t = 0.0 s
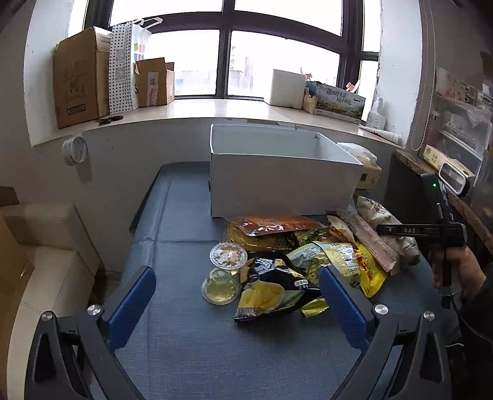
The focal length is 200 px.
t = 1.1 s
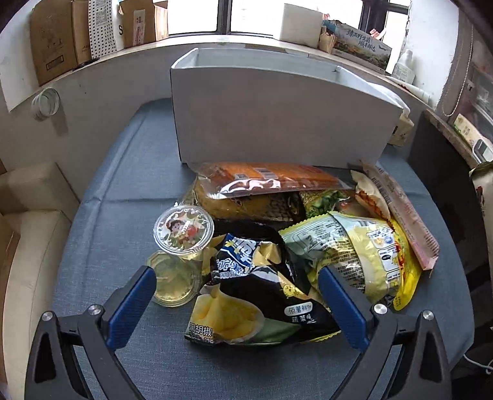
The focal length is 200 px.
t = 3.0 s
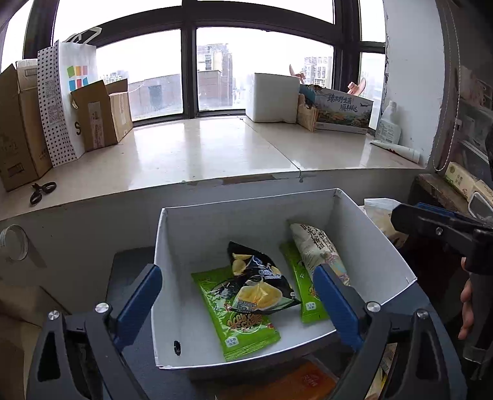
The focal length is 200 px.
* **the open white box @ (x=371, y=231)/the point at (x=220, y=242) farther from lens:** point at (x=220, y=242)
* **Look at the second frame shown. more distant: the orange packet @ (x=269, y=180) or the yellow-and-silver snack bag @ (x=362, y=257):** orange packet
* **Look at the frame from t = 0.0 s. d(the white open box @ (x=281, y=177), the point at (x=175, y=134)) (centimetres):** 32.7
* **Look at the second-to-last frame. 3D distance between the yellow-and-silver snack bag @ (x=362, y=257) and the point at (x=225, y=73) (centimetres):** 18.6
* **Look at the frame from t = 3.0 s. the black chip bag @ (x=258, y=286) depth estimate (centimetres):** 23.4
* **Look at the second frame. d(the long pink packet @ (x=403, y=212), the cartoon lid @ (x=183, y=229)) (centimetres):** 23.7
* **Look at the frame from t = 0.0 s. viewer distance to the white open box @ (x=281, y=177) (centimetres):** 32.2
